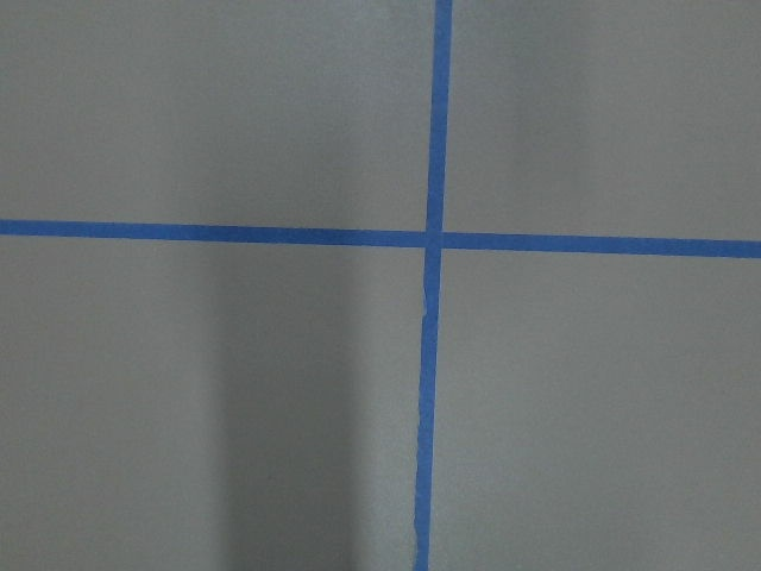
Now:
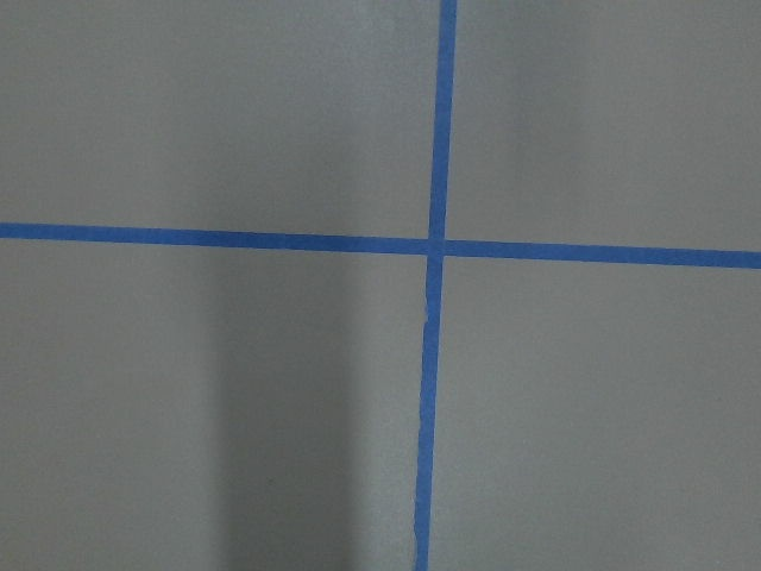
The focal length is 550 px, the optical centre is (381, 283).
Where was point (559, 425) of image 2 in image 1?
[560, 419]
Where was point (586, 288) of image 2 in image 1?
[587, 280]
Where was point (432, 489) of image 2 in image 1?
[432, 484]
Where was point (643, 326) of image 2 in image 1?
[646, 318]
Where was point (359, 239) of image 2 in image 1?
[356, 232]
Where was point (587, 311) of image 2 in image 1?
[589, 303]
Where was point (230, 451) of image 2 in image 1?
[229, 446]
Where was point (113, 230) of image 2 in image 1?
[110, 226]
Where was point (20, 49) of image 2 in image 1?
[15, 45]
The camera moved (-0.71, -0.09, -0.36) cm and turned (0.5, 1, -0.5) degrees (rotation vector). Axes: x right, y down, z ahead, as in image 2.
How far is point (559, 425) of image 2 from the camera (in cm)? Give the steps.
Same point in image 1: (560, 419)
Lens distortion: small
With the camera's turn undone = (560, 419) rotated by (-0.5, -1, 0.5) degrees = (549, 425)
Shift in x = 549 - 559 = -10 px
Pixels from centre = 549 - 381 = 168 px
Depth = (focal length × move right - pixels from centre × move ahead) / shift = (550 × (-0.71) - 168 × (-0.36)) / (-10) = (-390.5 - (-60.48)) / (-10) = -330.02 / (-10) = 33.0 cm
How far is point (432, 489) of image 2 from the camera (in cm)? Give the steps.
Same point in image 1: (432, 484)
Lens distortion: small
With the camera's turn undone = (432, 484) rotated by (-0.5, -1, 0.5) degrees = (421, 490)
Shift in x = 421 - 432 = -11 px
Pixels from centre = 421 - 381 = 40 px
Depth = (focal length × move right - pixels from centre × move ahead) / shift = (550 × (-0.71) - 40 × (-0.36)) / (-11) = (-390.5 - (-14.4)) / (-11) = -376.1 / (-11) = 34.2 cm
